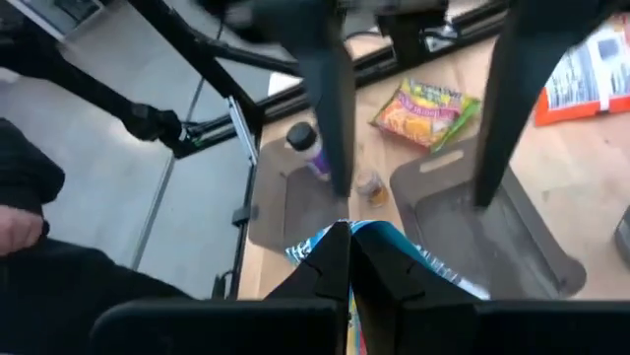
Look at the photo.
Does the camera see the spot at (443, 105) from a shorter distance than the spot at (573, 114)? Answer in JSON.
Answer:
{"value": false}
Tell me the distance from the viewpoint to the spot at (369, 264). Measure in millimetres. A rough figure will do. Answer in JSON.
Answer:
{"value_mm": 77}
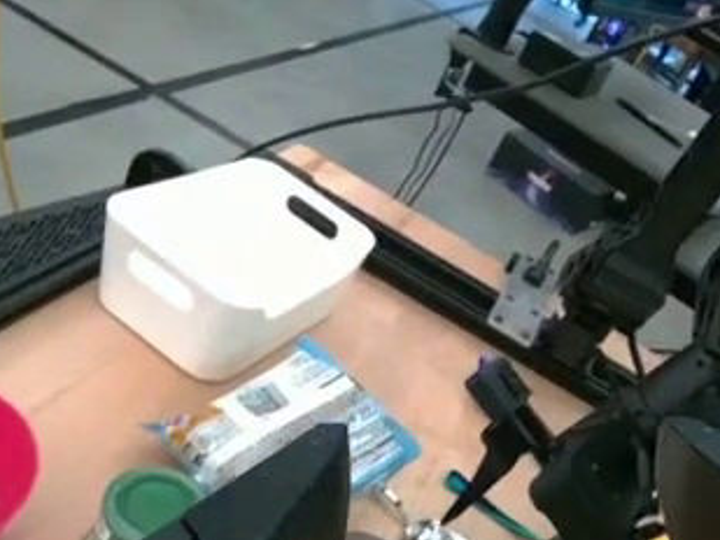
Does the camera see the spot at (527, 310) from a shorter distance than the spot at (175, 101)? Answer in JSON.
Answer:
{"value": true}
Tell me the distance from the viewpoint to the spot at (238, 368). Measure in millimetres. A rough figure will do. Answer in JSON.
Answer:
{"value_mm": 564}
